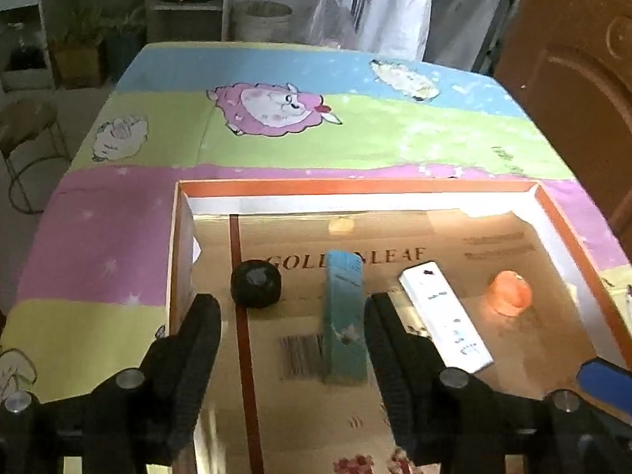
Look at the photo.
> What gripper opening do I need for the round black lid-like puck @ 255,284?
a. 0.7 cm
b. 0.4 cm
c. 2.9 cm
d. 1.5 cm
c.
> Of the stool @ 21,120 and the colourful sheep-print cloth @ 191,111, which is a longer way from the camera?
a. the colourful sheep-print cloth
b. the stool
b.
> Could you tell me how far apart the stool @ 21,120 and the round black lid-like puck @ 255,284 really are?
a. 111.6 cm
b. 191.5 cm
a.
